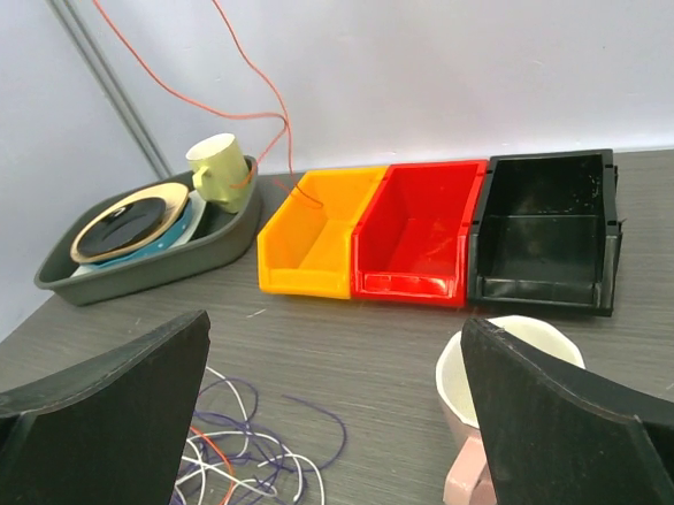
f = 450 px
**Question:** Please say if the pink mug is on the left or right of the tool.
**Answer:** right

